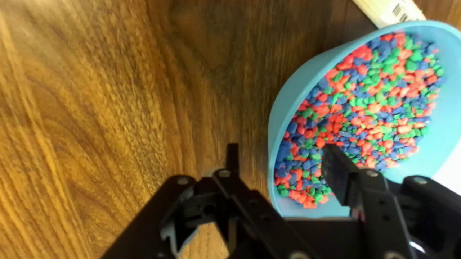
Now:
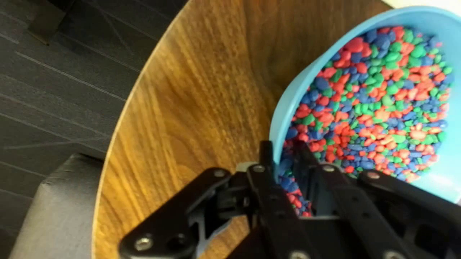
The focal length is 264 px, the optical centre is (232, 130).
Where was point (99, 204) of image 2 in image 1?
out of view
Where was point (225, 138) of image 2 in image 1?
[111, 94]
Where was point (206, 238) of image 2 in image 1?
on the gripper
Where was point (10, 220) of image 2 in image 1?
out of view
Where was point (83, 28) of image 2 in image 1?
out of view
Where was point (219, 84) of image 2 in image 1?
[102, 24]
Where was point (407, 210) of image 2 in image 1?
on the gripper
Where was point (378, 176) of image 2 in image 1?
on the gripper
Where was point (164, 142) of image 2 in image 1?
[23, 88]
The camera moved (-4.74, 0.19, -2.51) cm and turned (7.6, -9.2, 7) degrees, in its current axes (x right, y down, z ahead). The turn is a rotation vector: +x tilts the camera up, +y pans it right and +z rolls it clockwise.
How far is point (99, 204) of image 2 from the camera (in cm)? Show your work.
Same point in image 1: out of view, so can't triangulate
Depth by eye: about 20.8 cm
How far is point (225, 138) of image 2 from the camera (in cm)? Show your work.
Same point in image 1: (111, 94)
Lens distortion: small
Without the rotation = (111, 94) rotated by (-7.6, 9.2, -7) degrees = (158, 142)
Shift in x = 158 - 225 = -67 px
Pixels from centre = 158 - 232 = -74 px
Depth = (focal length * move right - pixels from centre * move ahead) / shift = (264 * (-4.74) - (-74) * (-2.51)) / (-67) = (-1251.36 - 185.74) / (-67) = -1437.1 / (-67) = 21.4 cm
